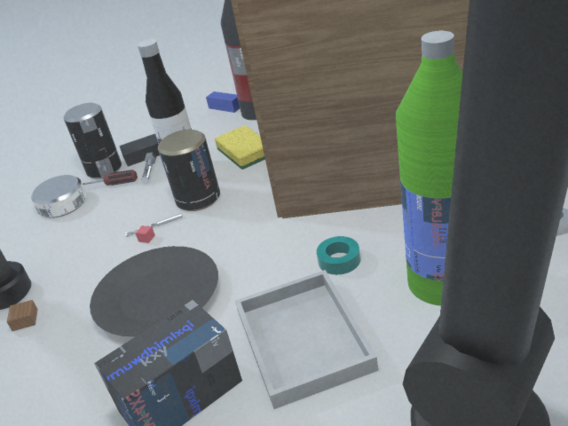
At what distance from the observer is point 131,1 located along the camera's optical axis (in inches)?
81.24

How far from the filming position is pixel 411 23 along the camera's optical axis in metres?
0.759

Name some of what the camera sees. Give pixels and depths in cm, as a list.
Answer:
- block (223,101): 125.4 cm
- sponge (241,146): 108.4 cm

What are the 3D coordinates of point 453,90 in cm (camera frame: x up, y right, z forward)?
(11.6, 16.1, 59.9)

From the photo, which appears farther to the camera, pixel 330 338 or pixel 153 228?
pixel 153 228

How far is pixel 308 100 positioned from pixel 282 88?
3.8cm

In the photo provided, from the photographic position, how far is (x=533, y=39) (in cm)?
31.9

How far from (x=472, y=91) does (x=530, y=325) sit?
0.199 metres

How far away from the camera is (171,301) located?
0.820m

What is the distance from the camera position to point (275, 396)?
2.133ft

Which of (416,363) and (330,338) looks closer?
(416,363)

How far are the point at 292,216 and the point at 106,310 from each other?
0.295 m

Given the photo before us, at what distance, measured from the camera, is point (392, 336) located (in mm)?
714

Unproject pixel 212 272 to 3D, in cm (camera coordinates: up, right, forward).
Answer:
(-7.9, -9.5, 83.8)

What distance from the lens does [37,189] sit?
1.061m

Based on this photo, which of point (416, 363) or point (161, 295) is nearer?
point (416, 363)

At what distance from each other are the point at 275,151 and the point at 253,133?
0.259 m

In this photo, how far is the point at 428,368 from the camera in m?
0.495
